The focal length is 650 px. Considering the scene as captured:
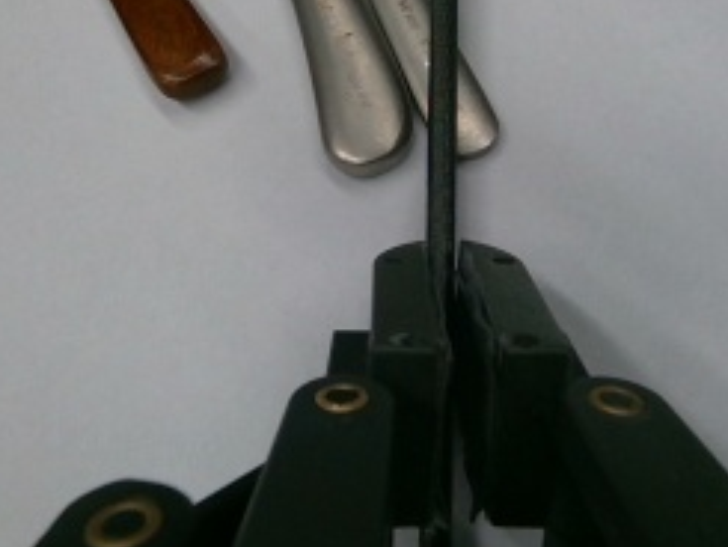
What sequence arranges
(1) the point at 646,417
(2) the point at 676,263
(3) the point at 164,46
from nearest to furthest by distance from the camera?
1. (1) the point at 646,417
2. (2) the point at 676,263
3. (3) the point at 164,46

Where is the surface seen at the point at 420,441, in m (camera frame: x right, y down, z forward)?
(0.006, 0.019, 0.073)

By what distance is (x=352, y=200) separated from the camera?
0.119m

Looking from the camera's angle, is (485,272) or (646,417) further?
(485,272)

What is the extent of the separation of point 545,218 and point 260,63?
0.066 meters

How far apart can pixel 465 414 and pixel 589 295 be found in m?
0.039

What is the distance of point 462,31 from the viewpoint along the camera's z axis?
5.09 inches

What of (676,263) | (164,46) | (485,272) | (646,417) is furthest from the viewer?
(164,46)

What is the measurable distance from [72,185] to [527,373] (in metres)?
0.098

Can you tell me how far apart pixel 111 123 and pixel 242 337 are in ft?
0.181

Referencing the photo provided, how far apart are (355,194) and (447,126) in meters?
0.022

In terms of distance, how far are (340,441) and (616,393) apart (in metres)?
0.030

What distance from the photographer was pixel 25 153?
0.131 metres

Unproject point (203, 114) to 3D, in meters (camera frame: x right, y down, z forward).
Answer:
(-0.032, -0.032, 0.129)

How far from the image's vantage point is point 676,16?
124 millimetres

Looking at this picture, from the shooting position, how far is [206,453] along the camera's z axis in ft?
0.347

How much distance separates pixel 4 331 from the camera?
0.387ft

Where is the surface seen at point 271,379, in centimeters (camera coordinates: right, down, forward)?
(-1.5, 1.7, 10.9)

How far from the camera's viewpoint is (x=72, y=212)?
0.125 meters

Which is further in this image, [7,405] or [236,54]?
[236,54]

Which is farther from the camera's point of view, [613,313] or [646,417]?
[613,313]

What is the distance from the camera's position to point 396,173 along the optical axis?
12.0 centimetres

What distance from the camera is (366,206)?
0.118 metres
